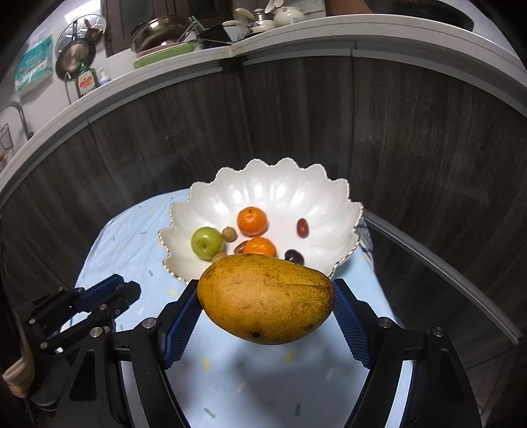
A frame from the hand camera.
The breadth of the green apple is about 1.9 inches.
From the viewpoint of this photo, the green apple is 10.8 inches away.
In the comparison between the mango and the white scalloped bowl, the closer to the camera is the mango.
